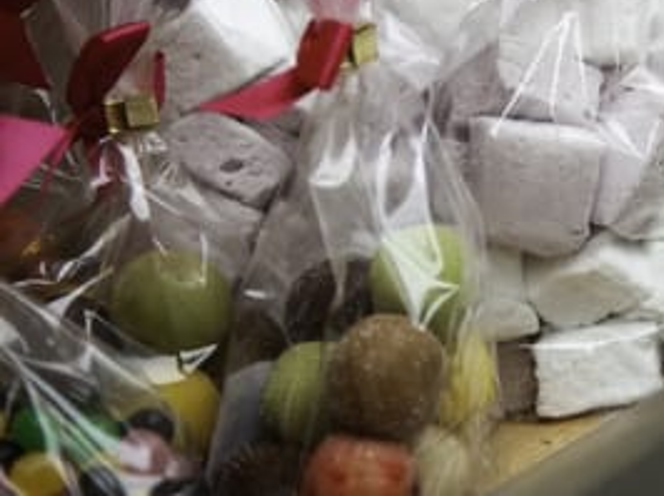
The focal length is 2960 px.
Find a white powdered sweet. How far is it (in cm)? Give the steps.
Position in the image: (535, 183)
Opposite edges: (490, 118), (577, 248)
Span in the image = √((577 − 490)² + (248 − 118)²) = 156 px
True span ≈ 4.2 cm
Distance = focal length × true span ÷ span in the image = 2960 × 4.2 ÷ 156 = 79.7 cm
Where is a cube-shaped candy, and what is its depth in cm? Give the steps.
Position in the image: (642, 148)
Opposite edges: (622, 225), (660, 78)
Span in the image = √((660 − 622)² + (225 − 78)²) = 152 px
True span ≈ 4.1 cm
Distance = focal length × true span ÷ span in the image = 2960 × 4.1 ÷ 152 = 79.8 cm
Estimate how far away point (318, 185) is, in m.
0.805
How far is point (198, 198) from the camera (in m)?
0.792
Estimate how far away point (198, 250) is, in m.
0.785
